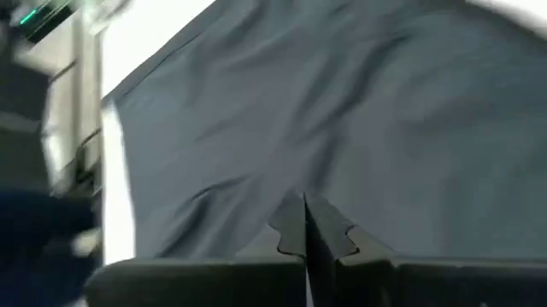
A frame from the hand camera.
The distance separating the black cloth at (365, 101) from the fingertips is 198 millimetres.
